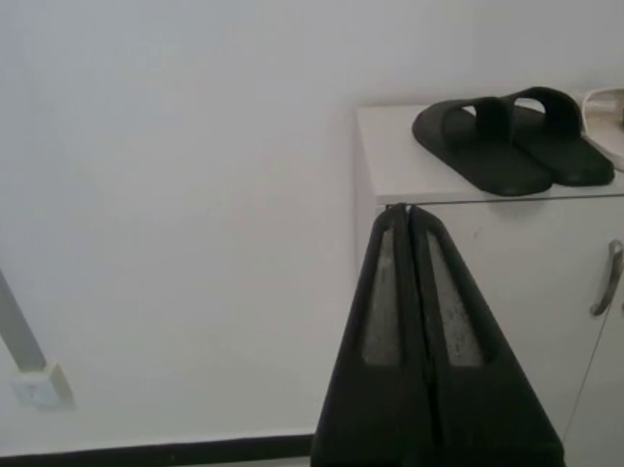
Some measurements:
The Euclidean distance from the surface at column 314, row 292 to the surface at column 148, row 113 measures 31.9 centimeters.
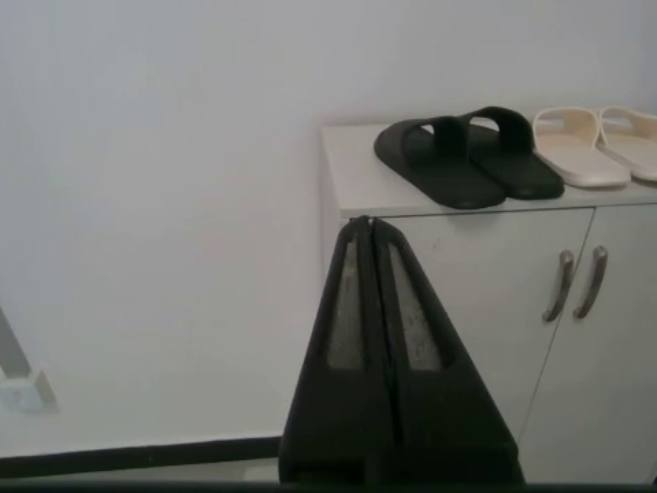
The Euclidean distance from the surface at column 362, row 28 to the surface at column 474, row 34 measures 14.0 centimeters.
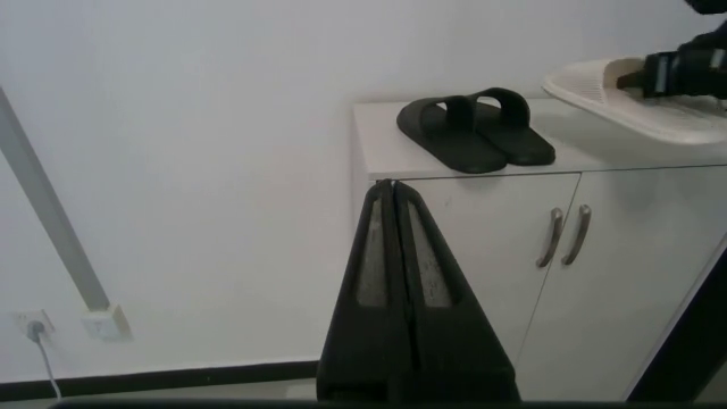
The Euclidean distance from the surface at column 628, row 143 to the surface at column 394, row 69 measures 31.9 centimeters.
